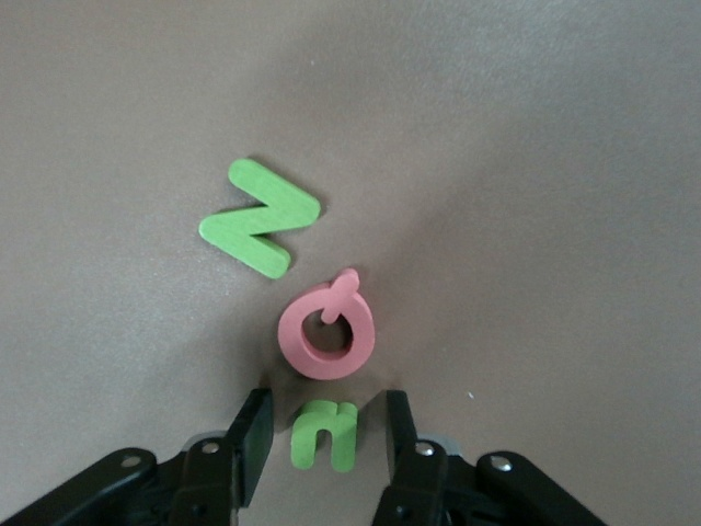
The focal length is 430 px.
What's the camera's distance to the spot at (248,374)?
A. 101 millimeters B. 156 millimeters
B
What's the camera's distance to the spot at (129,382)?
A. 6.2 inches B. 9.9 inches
A
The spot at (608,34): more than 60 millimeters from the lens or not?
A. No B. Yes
B
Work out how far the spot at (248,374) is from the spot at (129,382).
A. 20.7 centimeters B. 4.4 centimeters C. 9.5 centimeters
B
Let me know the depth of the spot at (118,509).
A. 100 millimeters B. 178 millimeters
A
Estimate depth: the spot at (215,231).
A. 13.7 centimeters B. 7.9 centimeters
A
